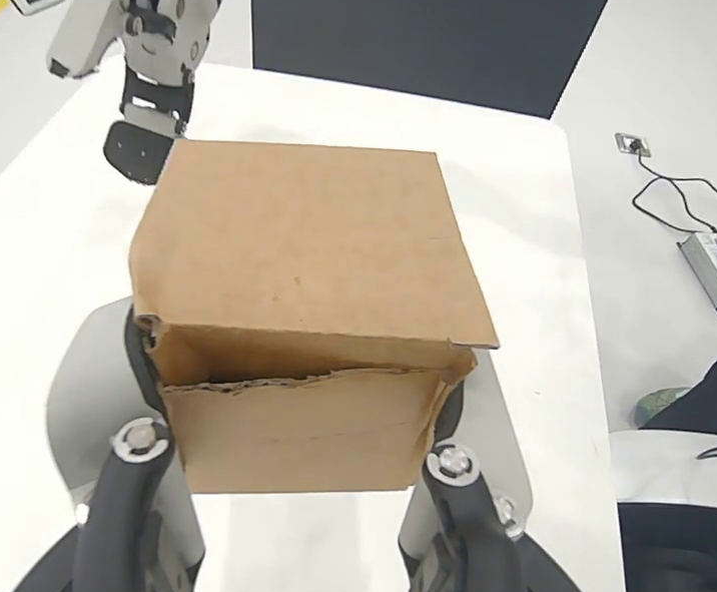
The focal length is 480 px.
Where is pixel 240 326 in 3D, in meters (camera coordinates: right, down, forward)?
(-0.023, 0.006, 0.094)

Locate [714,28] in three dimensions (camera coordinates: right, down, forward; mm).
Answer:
(2047, -1539, 2991)

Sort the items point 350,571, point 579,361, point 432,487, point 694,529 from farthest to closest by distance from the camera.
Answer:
point 694,529
point 579,361
point 350,571
point 432,487

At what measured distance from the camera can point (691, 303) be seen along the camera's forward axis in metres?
1.500

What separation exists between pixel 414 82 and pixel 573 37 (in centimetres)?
33.5

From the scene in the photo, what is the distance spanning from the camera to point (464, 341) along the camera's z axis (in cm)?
9.9

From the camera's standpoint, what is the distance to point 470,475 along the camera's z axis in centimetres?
8.4

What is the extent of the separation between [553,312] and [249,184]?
0.372 m

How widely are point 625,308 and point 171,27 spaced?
4.852 ft

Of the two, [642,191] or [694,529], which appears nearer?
[694,529]

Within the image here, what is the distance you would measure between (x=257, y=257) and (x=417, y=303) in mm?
37

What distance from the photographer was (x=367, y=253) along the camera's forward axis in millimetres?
115

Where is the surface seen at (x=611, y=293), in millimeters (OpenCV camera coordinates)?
(735, -3, 1484)

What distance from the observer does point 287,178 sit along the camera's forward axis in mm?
135

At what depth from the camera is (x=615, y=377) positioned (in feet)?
4.238

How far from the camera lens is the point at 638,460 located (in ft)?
2.476

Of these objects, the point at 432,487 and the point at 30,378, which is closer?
the point at 432,487

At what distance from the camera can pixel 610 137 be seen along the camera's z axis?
6.682ft

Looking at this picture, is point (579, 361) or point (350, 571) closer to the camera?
point (350, 571)

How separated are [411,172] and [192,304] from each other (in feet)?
0.251

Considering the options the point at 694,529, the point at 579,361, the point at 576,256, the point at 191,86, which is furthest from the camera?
the point at 694,529

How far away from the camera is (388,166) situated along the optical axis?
14.4cm

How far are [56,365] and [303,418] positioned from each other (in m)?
0.322
